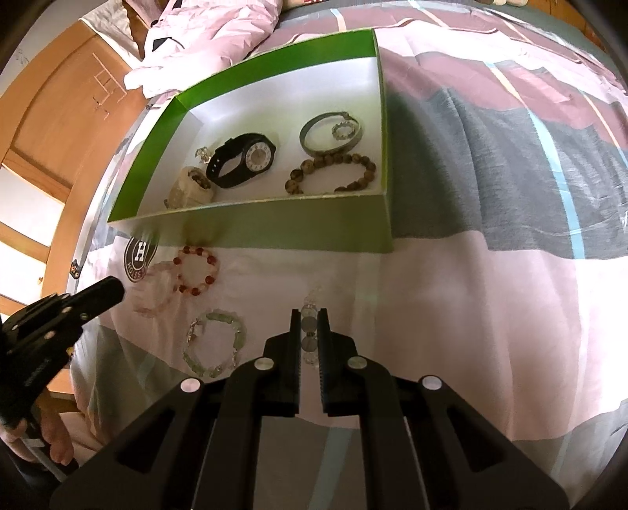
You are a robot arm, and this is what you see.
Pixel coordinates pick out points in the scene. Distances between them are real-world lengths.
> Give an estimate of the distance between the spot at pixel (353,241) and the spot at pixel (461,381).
11.4 centimetres or so.
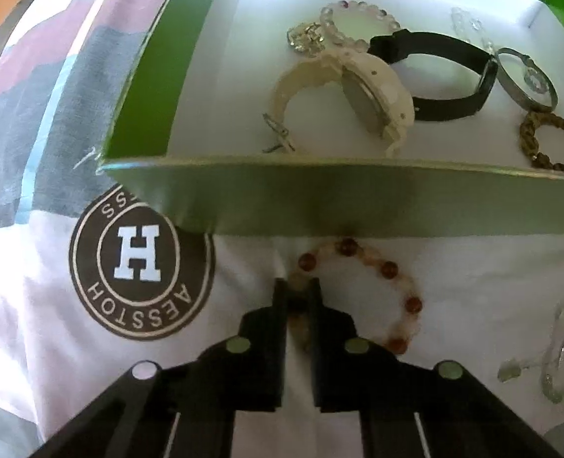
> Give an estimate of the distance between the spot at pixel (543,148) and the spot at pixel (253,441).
23.3 centimetres or so.
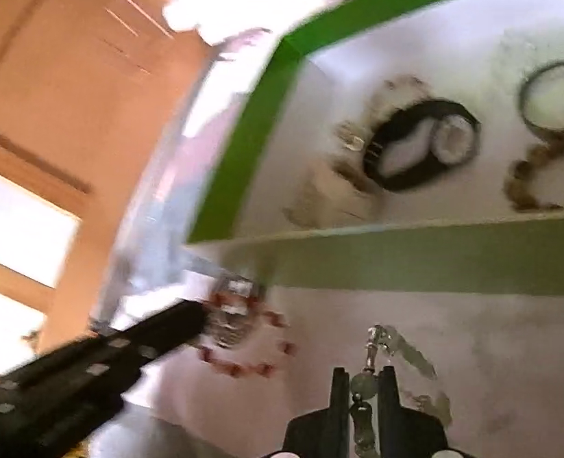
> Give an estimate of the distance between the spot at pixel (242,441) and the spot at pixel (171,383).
12.0 centimetres or so.
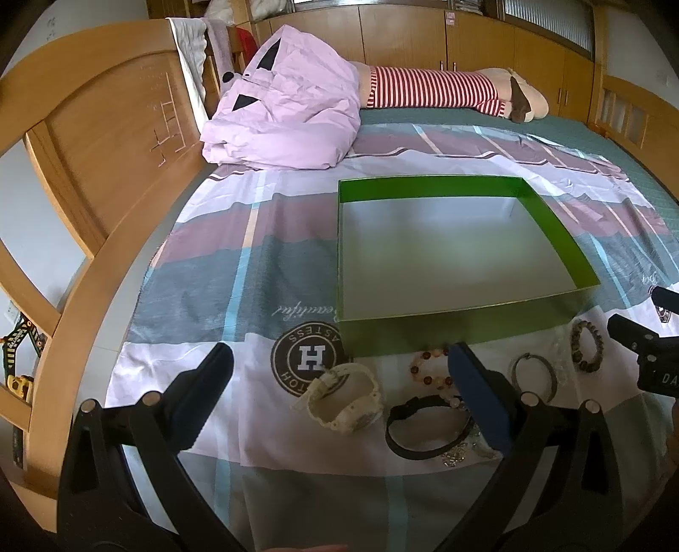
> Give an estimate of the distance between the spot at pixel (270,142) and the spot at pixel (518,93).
97.2 centimetres or so.
